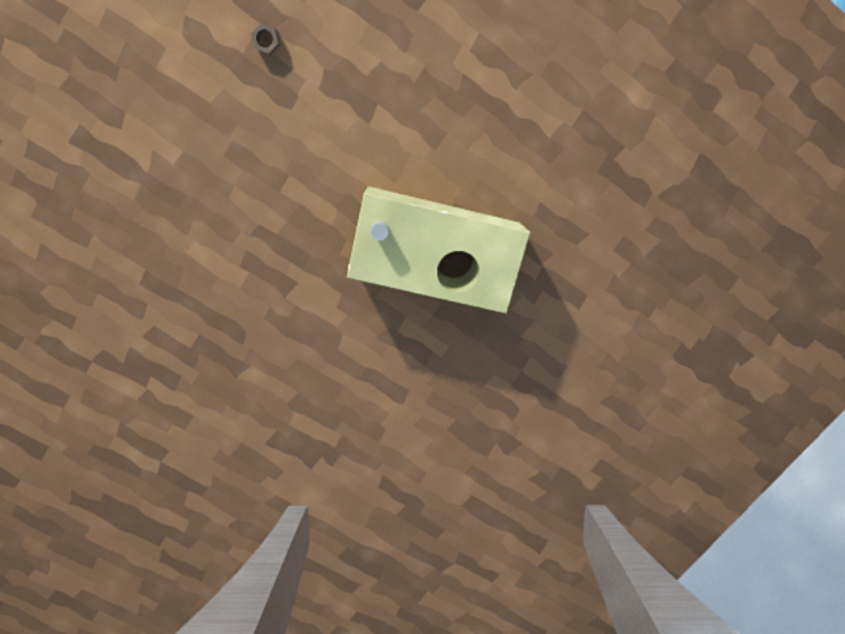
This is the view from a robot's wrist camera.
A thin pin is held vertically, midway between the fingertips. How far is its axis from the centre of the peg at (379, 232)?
5.4 centimetres
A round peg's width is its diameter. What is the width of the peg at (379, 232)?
0.9 centimetres
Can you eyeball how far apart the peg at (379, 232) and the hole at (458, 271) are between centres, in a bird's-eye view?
4.8 centimetres
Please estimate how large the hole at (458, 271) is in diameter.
2.3 centimetres
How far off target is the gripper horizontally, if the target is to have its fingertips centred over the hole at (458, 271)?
2.9 centimetres
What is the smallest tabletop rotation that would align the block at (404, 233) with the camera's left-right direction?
13°
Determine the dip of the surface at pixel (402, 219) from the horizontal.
0°
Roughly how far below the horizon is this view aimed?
72°
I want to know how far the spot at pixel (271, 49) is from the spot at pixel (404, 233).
11.9 centimetres
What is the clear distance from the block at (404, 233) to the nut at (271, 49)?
8.6 centimetres
